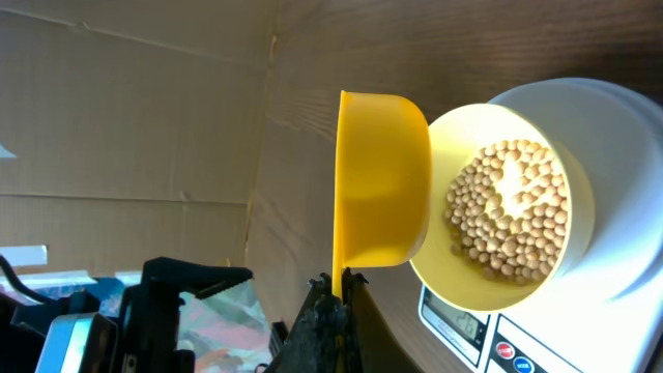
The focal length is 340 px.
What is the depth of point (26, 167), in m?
0.75
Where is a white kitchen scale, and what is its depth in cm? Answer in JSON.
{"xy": [585, 326], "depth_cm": 18.8}
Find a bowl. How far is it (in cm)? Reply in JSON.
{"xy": [478, 124], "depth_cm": 20.8}
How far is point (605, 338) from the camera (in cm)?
18.0
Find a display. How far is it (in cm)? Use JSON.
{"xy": [461, 319], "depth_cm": 27.0}
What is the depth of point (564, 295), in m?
0.19
